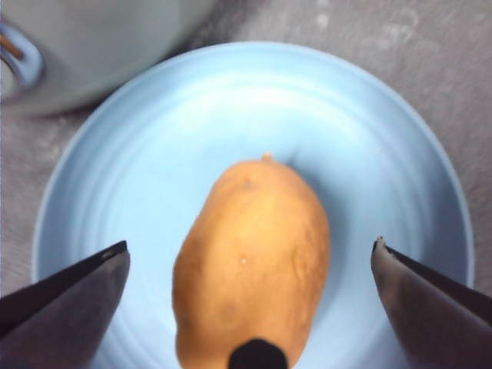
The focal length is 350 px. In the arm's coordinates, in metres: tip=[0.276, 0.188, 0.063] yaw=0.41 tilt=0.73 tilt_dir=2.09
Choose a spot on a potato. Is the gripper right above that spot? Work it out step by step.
Potato: pixel (254, 261)
Going straight down, the gripper lands at: (251, 250)
Error right in the picture ≈ 0.002 m
Error up in the picture ≈ -0.006 m
Picture right, in the arm's axes = (cos(yaw), sin(yaw)) = (cos(0.41), sin(0.41)) = (0.917, 0.399)
Picture up, in the arm's axes = (-sin(yaw), cos(yaw)) = (-0.399, 0.917)
Move = error right × picture right + error up × picture up = 0.002 × (0.917, 0.399) + (-0.006) × (-0.399, 0.917) = (0.004, -0.005) m
New position = tip + move = (0.276, 0.188) + (0.004, -0.005) = (0.280, 0.183) m
Length of the move = √(0.004² + (-0.005)²) = 0.006 m
Lined up (within 0.02 m)? 0.006 < 0.02, so yes
